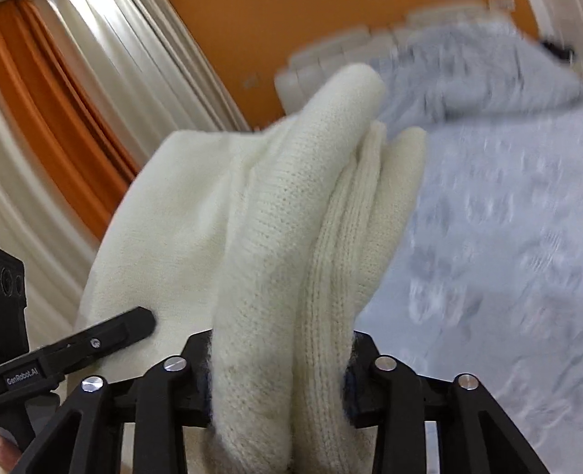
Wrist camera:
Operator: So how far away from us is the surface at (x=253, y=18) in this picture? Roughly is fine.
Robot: Maybe 176 centimetres.
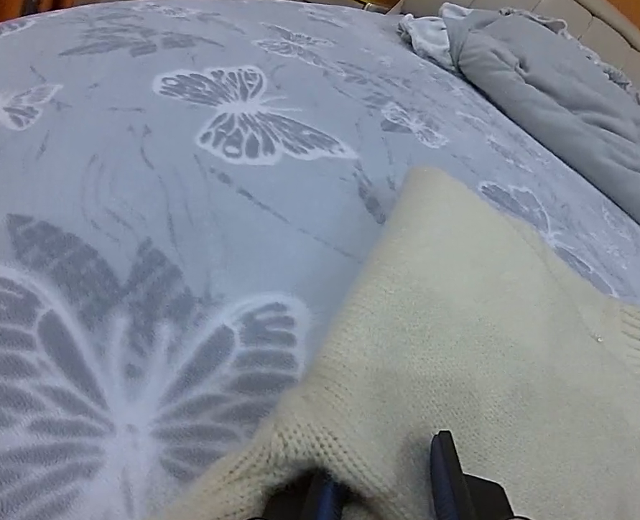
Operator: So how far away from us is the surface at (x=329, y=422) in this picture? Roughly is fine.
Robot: Maybe 11 centimetres.
